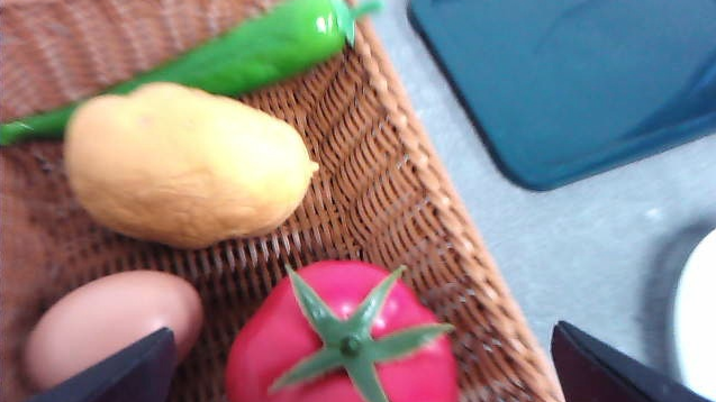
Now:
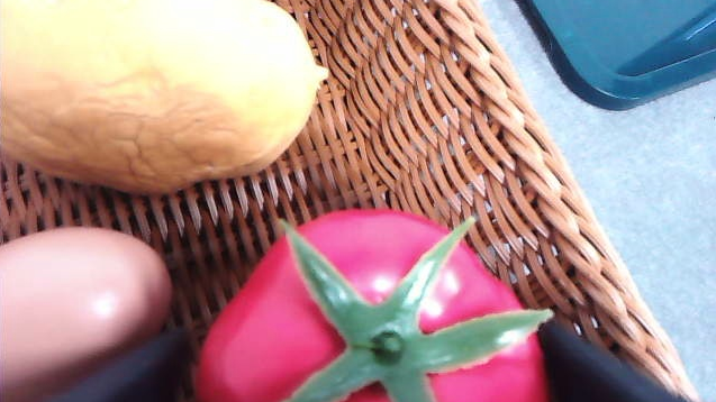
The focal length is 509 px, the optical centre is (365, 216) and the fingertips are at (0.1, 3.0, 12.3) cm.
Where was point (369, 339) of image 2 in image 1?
[338, 341]
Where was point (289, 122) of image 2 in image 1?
[290, 201]
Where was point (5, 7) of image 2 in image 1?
[109, 125]
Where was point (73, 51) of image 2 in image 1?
[155, 155]
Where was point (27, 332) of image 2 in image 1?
[108, 341]
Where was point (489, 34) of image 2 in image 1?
[428, 145]
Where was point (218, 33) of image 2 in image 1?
[247, 144]
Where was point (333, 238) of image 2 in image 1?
[317, 277]
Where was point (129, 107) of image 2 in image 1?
[188, 191]
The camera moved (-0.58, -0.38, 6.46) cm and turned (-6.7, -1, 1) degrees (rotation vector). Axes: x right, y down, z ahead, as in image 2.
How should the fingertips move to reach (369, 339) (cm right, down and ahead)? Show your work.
Same point in image 1: (338, 341)
Lens distortion: small
Without the rotation = (338, 341) rotated by (6.7, 1, -1) degrees = (349, 280)
Parallax in y = 280 - 339 = -59 px
Pixels from centre = 280 - 216 = 64 px
Depth = (focal length · move down - pixels from centre · move ahead) / parallax = (509 · (-0.38) - 64 · 6.46) / (-59) = (-193.42 - 413.44) / (-59) = -606.86 / (-59) = 10.3 cm
Right of the camera = (x - centre x) · depth / focal length = (369 - 365) · 10.3 / 509 = 0.1 cm
Down from the camera = (y - centre y) · depth / focal length = (339 - 216) · 10.3 / 509 = 2.5 cm
From the fingertips = (right, down, depth) - fingertips = (0.1, 2.5, 10.3) - (0.1, 3.0, 12.3) = (0.0, -0.5, -2.0) cm
Is that point where the fingertips would close? maybe
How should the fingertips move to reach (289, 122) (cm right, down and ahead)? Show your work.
Same point in image 1: (290, 201)
Lens distortion: small
Without the rotation = (290, 201) rotated by (6.7, 1, -1) degrees = (298, 142)
Parallax in y = 142 - 122 = 20 px
Pixels from centre = 142 - 216 = -74 px
Depth = (focal length · move down - pixels from centre · move ahead) / parallax = (509 · (-0.38) - (-74) · 6.46) / 20 = (-193.42 - (-478.04)) / 20 = 284.62 / 20 = 14.2 cm
Right of the camera = (x - centre x) · depth / focal length = (289 - 365) · 14.2 / 509 = -2.1 cm
Down from the camera = (y - centre y) · depth / focal length = (122 - 216) · 14.2 / 509 = -2.6 cm
From the fingertips = (right, down, depth) - fingertips = (-2.1, -2.6, 14.2) - (0.1, 3.0, 12.3) = (-2.2, -5.6, 1.9) cm
Is that point where the fingertips would close? no
